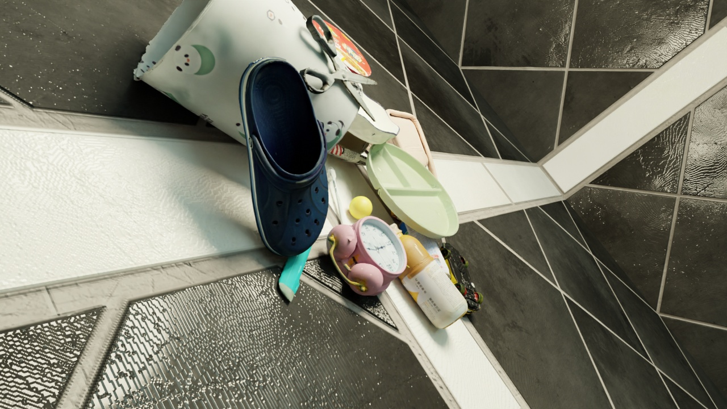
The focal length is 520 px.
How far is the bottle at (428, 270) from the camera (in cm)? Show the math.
Endpoints: (391, 225), (461, 318)
Actual span ~ 19.5 cm
Span in the image = sqrt((461 - 391)**2 + (318 - 225)**2) = 116 px
Depth = focal length * actual span / span in the image = 520 * 19.5 / 116 = 87.4 cm
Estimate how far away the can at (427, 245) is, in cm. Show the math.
Endpoints: (399, 225), (450, 275)
Actual span ~ 13.1 cm
Span in the image = sqrt((450 - 399)**2 + (275 - 225)**2) = 71 px
Depth = focal length * actual span / span in the image = 520 * 13.1 / 71 = 95.9 cm
